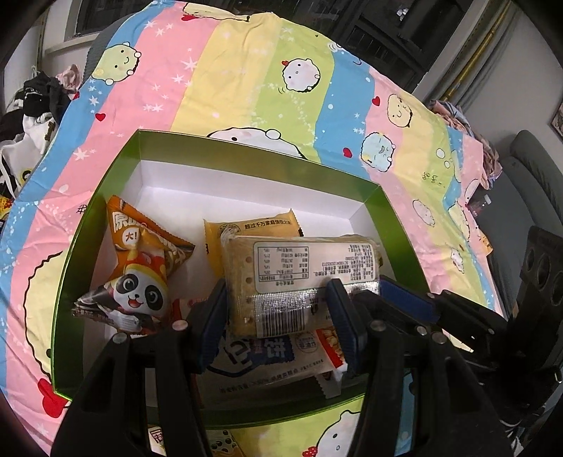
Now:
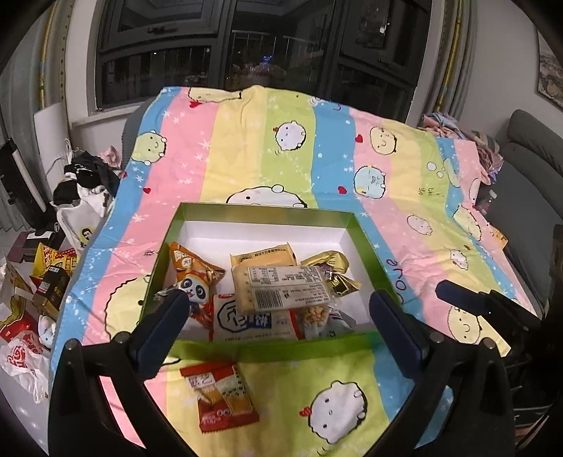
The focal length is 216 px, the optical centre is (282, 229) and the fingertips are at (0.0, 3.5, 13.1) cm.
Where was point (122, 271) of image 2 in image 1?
[46, 240]
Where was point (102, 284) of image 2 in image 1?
[21, 260]
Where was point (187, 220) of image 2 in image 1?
[145, 159]
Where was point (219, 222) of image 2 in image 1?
[193, 167]
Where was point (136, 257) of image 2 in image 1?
[66, 216]
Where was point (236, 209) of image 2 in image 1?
[221, 150]
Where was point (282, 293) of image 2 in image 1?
[308, 305]
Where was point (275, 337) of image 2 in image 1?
[303, 375]
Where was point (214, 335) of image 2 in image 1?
[198, 383]
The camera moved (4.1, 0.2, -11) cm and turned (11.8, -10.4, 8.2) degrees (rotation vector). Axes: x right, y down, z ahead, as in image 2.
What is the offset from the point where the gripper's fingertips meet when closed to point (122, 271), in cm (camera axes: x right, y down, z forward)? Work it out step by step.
Same point in image 1: (46, 240)
Lens distortion: large, but it mostly cancels out here
Corrected for the turn = (46, 240) rotated by (-11.8, 10.4, -8.2) degrees = (117, 308)
Shift in y = 308 - 271 = 37 px
Pixels from centre = 308 - 229 = 79 px
Depth = (focal length · move down - pixels from centre · move ahead) / shift = (216 · 0.2 - 79 · (-11)) / 37 = (43.2 - (-869)) / 37 = 912.2 / 37 = 24.7 cm
Right of the camera ≈ -23.2 cm
Down from the camera ≈ 6.1 cm
From the fingertips = (right, down, depth) - fingertips = (-23.2, 6.1, 24.7) - (0.0, 3.5, 13.1) = (-23.2, 2.6, 11.6) cm
If I closed now, would that point be between the fingertips? no
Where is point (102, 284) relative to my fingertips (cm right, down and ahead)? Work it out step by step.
Same point in image 1: (21, 260)
Lens distortion: too large to triangulate
Estimated depth ≈ 21.5 cm
Right of the camera ≈ -24.9 cm
Down from the camera ≈ 7.6 cm
From the fingertips = (right, down, depth) - fingertips = (-24.9, 7.6, 21.5) - (0.0, 3.5, 13.1) = (-24.9, 4.1, 8.4) cm
If I closed now, would that point be between the fingertips? no
